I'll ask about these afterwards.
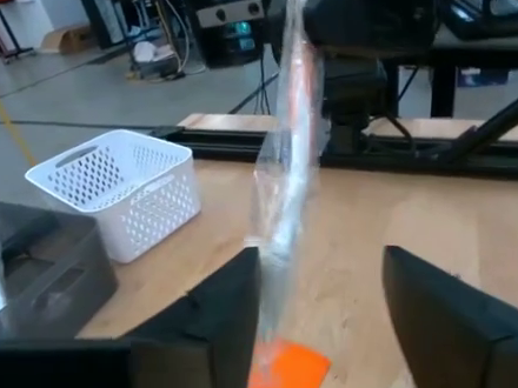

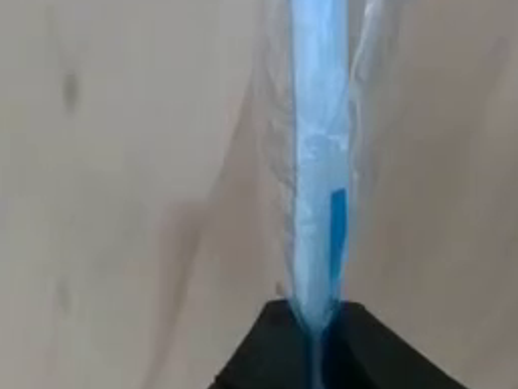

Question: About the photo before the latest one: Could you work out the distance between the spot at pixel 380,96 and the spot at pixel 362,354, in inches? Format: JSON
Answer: {"estimate_in": 13.3}

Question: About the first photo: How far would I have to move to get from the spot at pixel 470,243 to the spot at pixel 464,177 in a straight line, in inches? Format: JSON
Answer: {"estimate_in": 4.8}

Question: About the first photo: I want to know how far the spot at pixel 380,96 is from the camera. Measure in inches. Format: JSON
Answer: {"estimate_in": 19.7}

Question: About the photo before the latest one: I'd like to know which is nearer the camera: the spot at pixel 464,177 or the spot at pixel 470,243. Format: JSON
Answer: {"estimate": "spot at pixel 470,243"}

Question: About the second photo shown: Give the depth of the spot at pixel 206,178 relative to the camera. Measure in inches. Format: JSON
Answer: {"estimate_in": 5.4}

